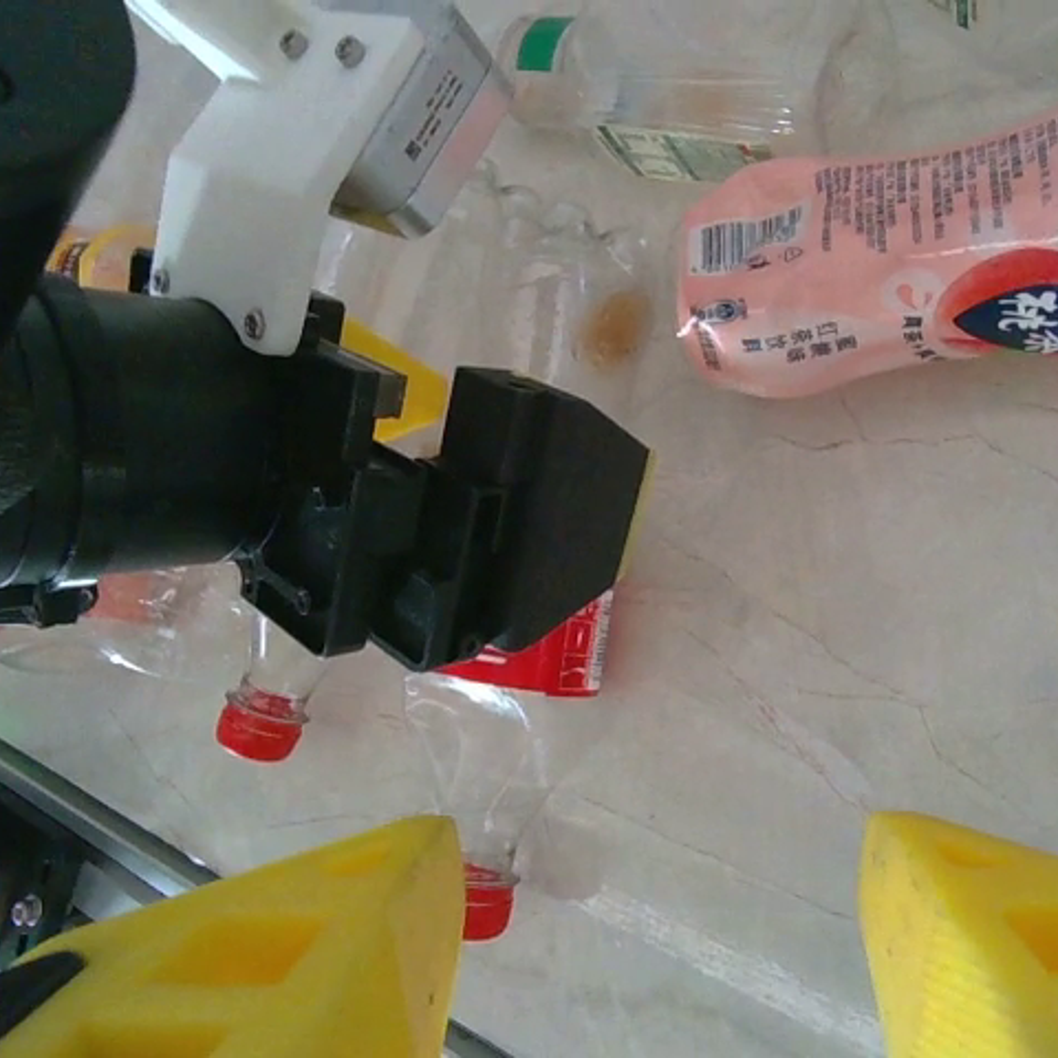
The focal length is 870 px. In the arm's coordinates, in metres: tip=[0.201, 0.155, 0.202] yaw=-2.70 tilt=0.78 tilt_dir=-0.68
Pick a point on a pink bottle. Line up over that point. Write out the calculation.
Pink bottle: at (1008, 243)
Spot straight below the gripper: (906, 774)
Error right in the picture ≈ 0.045 m
Error up in the picture ≈ 0.133 m
Picture right, in the arm's axes = (cos(yaw), sin(yaw)) = (cos(-2.70), sin(-2.70)) = (-0.904, -0.427)
Picture up, in the arm's axes = (-sin(yaw), cos(yaw)) = (0.427, -0.904)
Move = error right · picture right + error up · picture up = 0.045 · (-0.904, -0.427) + 0.133 · (0.427, -0.904) = (0.016, -0.139) m
New position = tip + move = (0.201, 0.155) + (0.016, -0.139) = (0.217, 0.016) m
Distance to move = √(0.016² + (-0.139)²) = 0.140 m
Already lined up (within 0.02 m)? 0.140 ≥ 0.02, so no
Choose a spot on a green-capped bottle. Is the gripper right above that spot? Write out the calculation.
Green-capped bottle: at (633, 100)
Spot straight below the gripper: (906, 774)
Error right in the picture ≈ -0.068 m
Error up in the picture ≈ 0.230 m
Picture right, in the arm's axes = (cos(yaw), sin(yaw)) = (cos(-2.70), sin(-2.70)) = (-0.904, -0.427)
Picture up, in the arm's axes = (-sin(yaw), cos(yaw)) = (0.427, -0.904)
Move = error right · picture right + error up · picture up = -0.068 · (-0.904, -0.427) + 0.230 · (0.427, -0.904) = (0.160, -0.179) m
New position = tip + move = (0.201, 0.155) + (0.160, -0.179) = (0.361, -0.024) m
Distance to move = √(0.160² + (-0.179)²) = 0.240 m
Lined up (within 0.02 m)? 0.240 ≥ 0.02, so no
